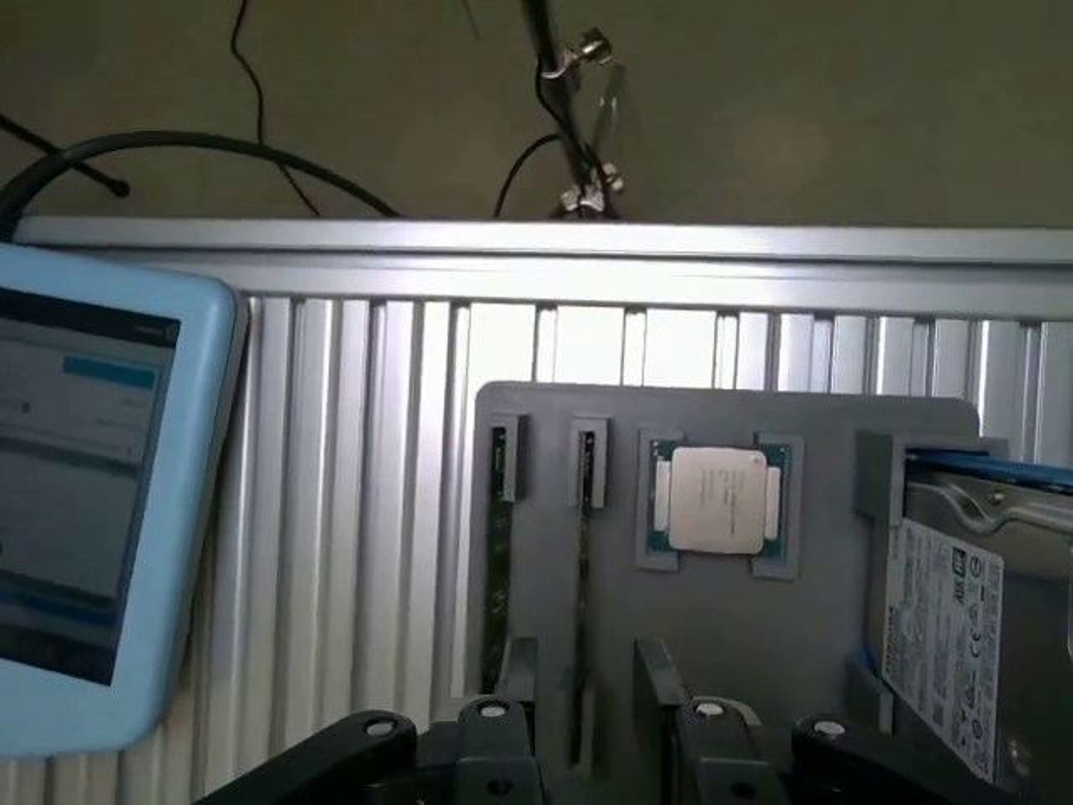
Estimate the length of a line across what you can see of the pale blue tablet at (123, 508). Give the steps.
Physical size ≈ 20.9 cm
Edges: (123, 265), (123, 745)
Size in the image = 745 - 265 = 480 px
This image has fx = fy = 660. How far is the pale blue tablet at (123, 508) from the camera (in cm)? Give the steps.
Depth = focal length × physical size / size in the image = 660 × 20.9 / 480 = 28.7 cm
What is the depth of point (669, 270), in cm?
28.8
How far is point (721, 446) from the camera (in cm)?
27.0
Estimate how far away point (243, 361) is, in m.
0.315
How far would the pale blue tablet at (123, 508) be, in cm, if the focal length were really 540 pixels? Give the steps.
Depth = focal length × physical size / size in the image = 540 × 20.9 / 480 = 23.5 cm
